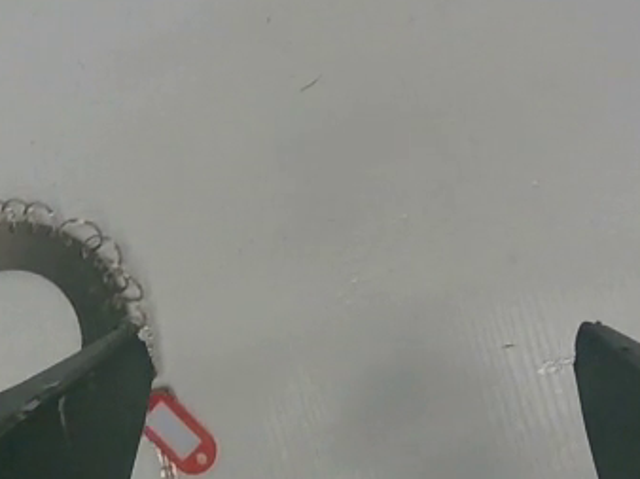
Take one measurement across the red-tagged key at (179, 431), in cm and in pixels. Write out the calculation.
Real span ~ 2.4 cm
Endpoints: (160, 450), (194, 417)
Apparent span = sqrt((194 - 160)**2 + (450 - 417)**2) = 47 px
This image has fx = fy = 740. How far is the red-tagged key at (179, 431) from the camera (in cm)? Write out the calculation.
Distance = focal length * real span / apparent span = 740 * 2.4 / 47 = 37.8 cm
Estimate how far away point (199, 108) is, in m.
0.409
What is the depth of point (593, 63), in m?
0.395
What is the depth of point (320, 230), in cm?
39.0
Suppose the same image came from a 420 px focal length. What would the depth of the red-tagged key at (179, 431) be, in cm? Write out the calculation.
Distance = focal length * real span / apparent span = 420 * 2.4 / 47 = 21.4 cm
